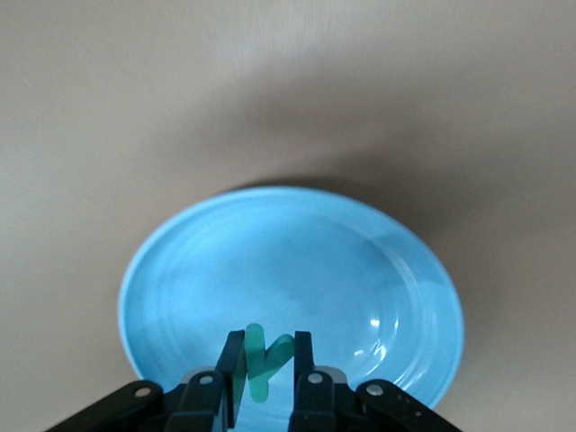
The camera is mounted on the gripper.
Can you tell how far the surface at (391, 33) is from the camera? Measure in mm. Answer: 160 millimeters
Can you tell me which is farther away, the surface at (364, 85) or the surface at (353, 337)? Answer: the surface at (353, 337)
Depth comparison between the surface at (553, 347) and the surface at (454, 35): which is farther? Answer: the surface at (553, 347)
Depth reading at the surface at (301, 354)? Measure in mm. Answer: 138 millimeters
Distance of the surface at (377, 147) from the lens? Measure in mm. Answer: 180 millimeters
